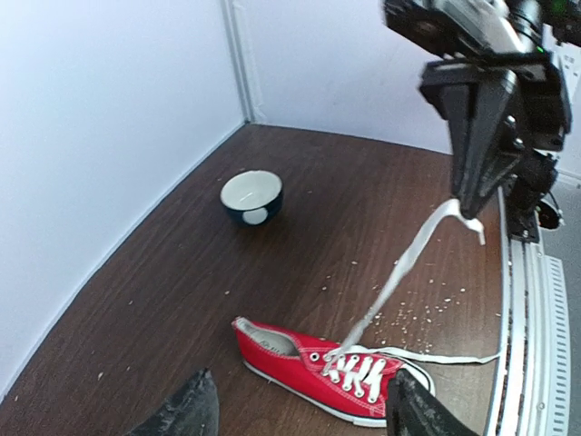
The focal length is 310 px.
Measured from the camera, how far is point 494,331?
0.360 m

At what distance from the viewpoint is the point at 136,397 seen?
34.5 cm

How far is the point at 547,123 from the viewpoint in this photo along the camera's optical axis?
0.143 m

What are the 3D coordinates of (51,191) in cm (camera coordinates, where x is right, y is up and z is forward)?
(-43.7, 6.4, 41.7)

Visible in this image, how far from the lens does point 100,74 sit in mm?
442

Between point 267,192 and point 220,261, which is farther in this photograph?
point 267,192

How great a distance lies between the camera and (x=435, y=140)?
0.727 m

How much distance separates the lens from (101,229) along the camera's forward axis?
0.538 metres

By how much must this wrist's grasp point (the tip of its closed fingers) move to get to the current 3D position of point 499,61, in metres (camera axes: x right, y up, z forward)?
(0.121, 0.154, 0.046)

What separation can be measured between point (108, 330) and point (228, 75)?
2.320ft

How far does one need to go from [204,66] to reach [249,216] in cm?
45.7

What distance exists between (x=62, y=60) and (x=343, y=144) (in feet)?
2.104

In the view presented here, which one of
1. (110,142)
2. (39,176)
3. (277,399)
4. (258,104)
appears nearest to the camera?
(277,399)

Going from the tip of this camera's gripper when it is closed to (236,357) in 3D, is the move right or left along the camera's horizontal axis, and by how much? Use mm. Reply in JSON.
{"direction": "left", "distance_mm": 86}

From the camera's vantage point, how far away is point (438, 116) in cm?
67.9

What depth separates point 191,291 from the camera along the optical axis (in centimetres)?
47.2

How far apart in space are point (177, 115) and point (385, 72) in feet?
1.679

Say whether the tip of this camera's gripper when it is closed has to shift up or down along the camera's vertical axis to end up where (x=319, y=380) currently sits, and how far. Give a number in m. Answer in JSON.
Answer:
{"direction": "down", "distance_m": 0.117}

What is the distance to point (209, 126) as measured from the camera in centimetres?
77.0

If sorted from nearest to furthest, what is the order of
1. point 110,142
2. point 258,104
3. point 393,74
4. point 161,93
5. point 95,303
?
point 95,303, point 110,142, point 161,93, point 393,74, point 258,104

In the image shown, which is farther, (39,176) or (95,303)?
(95,303)

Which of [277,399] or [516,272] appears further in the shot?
[516,272]

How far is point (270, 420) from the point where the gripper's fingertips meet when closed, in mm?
295

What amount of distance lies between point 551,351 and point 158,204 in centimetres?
79.4

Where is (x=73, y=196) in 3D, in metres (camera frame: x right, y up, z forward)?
(-0.420, 0.057, 0.463)

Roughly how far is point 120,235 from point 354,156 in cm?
55.5

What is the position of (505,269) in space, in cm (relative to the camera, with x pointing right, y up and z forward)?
(34.5, -7.0, 42.8)
